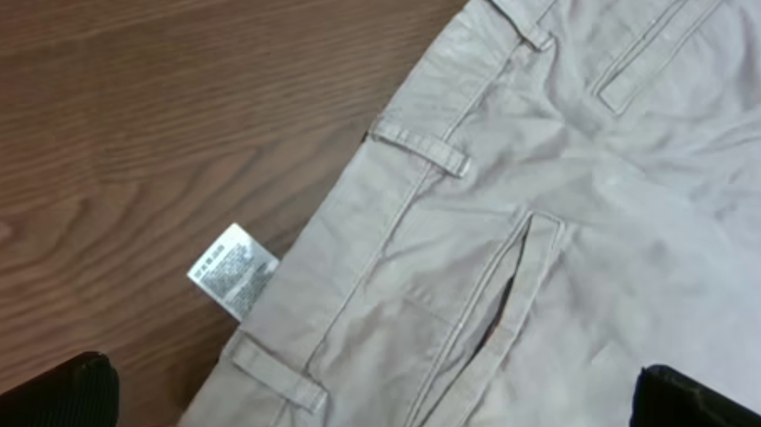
**Question:** How close are the fingertips to the shorts at (617, 206), distance-wise in cm?
**Answer:** 25

**Question:** How much lateral travel brings the tool tip in line with the white label at (233, 268) in cm? Use signs: + is right.
**Answer:** -8

**Question:** I want to know how far the white label at (233, 268) is from the camera. (Unit: cm)
**Answer:** 28

